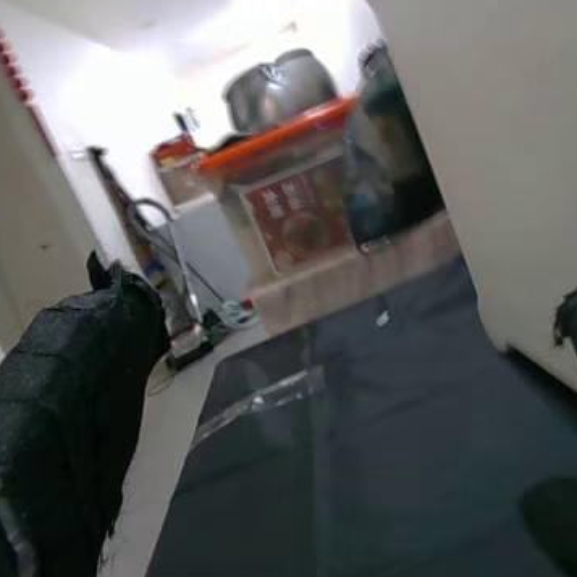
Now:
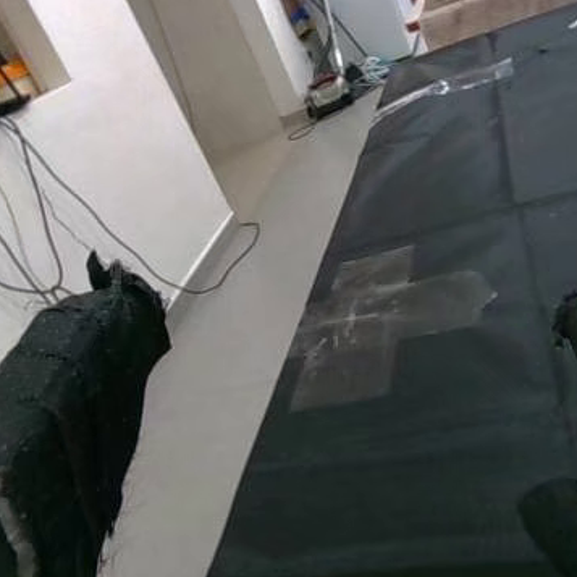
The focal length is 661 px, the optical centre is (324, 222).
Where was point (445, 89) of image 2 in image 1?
[260, 405]
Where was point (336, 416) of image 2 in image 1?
out of view
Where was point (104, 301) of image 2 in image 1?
on the gripper
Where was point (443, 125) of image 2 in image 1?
[250, 458]
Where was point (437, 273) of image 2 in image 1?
out of view
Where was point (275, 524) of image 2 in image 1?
out of view
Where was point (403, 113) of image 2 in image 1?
[215, 437]
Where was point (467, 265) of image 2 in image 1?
out of view
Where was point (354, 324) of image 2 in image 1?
out of view
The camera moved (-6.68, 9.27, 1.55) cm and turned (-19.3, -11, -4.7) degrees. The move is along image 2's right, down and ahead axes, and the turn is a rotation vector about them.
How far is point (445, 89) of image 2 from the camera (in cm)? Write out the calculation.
In image 1: (260, 405)
Lens distortion: small
Corrected for the turn = (260, 405) rotated by (19.3, 11, 4.7) degrees = (383, 177)
Disparity in y = 177 − 89 = 88 px
Pixels from centre = 177 − 222 = -45 px
Depth = (focal length × move down − pixels from centre × move ahead) ÷ disparity = (661 × 9.27 − (-45) × 1.55) ÷ 88 = (6127.47 − (-69.75)) ÷ 88 = 6197.22 ÷ 88 = 70.4 cm
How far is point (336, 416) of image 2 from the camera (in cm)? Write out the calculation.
In image 1: out of view, so can't triangulate
Depth ≈ 30.7 cm
